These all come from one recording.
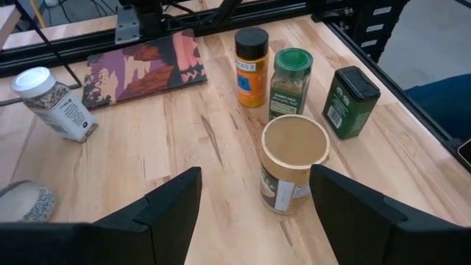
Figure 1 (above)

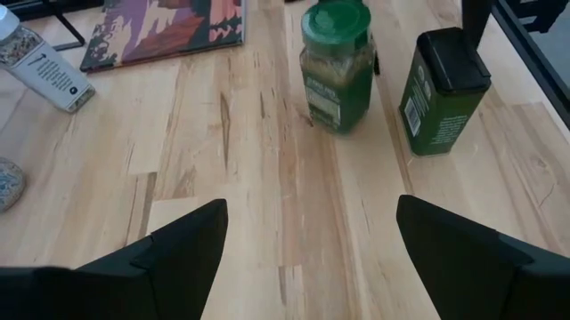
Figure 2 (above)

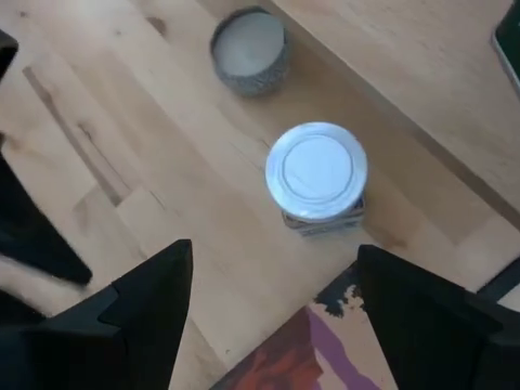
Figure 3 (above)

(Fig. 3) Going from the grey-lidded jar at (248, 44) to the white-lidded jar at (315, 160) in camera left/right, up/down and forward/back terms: 28mm right, 97mm down and 105mm back.
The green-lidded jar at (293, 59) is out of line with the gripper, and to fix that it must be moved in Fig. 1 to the left.
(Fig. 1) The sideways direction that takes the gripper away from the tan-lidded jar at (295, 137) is left.
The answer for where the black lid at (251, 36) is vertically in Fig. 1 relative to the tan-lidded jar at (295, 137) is up.
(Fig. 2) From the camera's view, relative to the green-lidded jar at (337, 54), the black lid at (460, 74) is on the right.
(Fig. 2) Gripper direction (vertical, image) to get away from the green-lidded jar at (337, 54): down.
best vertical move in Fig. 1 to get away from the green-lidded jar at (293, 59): down
